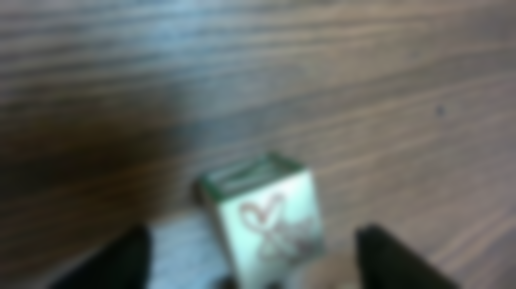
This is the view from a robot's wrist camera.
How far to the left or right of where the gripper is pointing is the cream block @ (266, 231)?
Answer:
right by 0.5cm
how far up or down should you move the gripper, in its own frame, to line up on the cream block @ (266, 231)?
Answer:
up by 0.7cm
